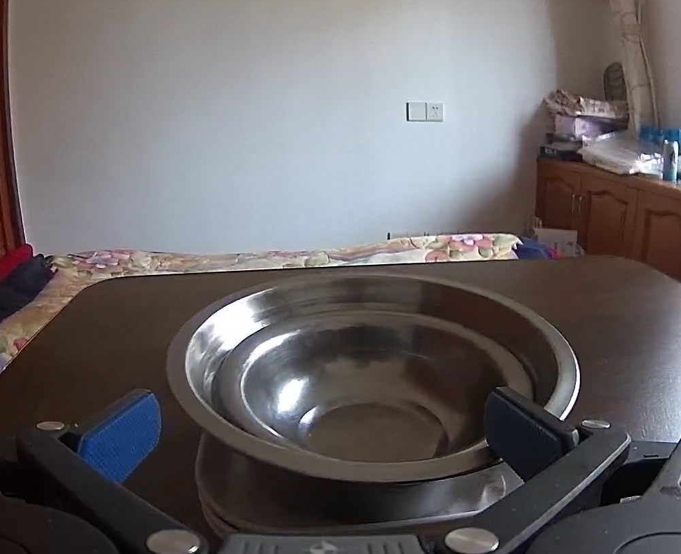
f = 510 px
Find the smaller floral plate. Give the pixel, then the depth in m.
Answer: I don't see a smaller floral plate.
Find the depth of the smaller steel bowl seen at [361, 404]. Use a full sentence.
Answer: The estimated depth of the smaller steel bowl seen at [361, 404] from the camera is 0.25 metres.
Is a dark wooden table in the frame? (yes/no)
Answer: Yes
